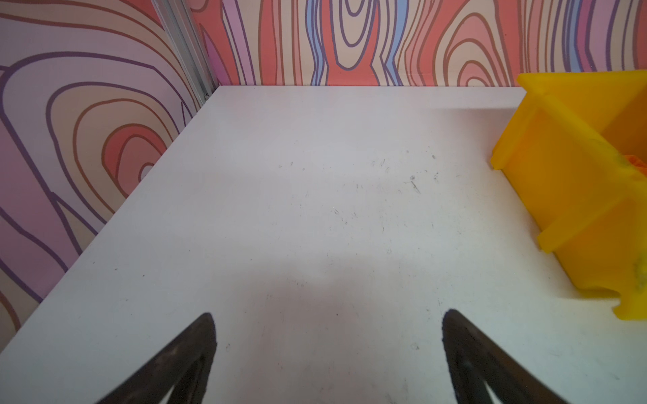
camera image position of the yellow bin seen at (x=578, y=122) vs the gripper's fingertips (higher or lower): higher
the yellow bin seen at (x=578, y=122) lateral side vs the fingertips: right
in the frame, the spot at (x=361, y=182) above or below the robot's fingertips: above
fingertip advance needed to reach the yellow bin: 97 millimetres
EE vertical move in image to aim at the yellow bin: up
